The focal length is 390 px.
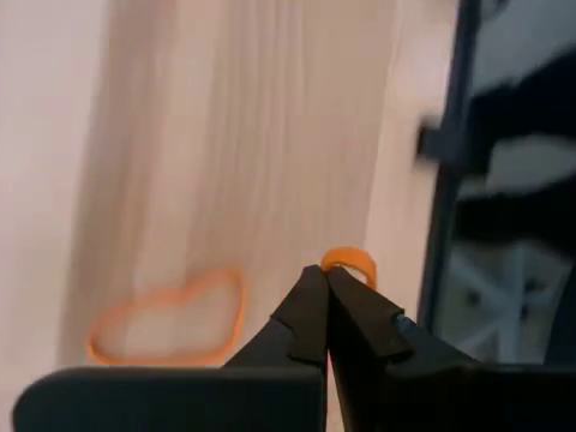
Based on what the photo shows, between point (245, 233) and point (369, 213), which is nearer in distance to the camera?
point (245, 233)

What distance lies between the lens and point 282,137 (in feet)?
0.623

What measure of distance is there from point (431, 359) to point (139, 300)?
0.139 m

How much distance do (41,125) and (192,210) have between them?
6.7cm

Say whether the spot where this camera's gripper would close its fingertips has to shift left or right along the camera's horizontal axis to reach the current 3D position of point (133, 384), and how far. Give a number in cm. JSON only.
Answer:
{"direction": "left", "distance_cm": 2.3}

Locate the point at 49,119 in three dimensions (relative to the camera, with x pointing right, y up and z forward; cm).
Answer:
(-9.3, 3.8, 15.0)

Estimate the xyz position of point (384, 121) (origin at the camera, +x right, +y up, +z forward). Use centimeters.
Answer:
(5.3, 5.1, 21.3)

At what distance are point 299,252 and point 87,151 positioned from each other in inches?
4.17

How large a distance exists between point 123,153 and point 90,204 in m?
0.025

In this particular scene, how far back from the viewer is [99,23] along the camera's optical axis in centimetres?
15.5

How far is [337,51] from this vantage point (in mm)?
199

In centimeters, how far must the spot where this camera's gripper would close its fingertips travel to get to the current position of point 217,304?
8.5

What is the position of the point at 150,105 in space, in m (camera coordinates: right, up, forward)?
(-0.058, 0.047, 0.165)

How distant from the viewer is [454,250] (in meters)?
0.233

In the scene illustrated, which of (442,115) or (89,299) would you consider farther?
(442,115)

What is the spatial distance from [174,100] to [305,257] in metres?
0.097

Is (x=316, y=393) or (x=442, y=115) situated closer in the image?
(x=316, y=393)

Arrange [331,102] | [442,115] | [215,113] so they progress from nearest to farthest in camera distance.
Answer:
[215,113]
[331,102]
[442,115]

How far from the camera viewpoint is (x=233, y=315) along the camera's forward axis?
18.4cm

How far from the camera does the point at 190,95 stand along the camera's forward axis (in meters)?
0.171

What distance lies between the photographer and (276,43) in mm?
186

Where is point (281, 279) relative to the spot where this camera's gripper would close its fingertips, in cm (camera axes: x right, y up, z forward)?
(-1.3, -1.1, 8.4)

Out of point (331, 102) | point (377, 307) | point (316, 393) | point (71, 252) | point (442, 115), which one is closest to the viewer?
point (316, 393)

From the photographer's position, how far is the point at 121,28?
159mm

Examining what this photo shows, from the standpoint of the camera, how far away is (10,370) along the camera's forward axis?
0.149 m

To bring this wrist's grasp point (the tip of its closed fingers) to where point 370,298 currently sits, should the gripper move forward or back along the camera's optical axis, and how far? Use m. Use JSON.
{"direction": "back", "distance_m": 0.028}

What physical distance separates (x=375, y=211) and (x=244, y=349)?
0.164 m
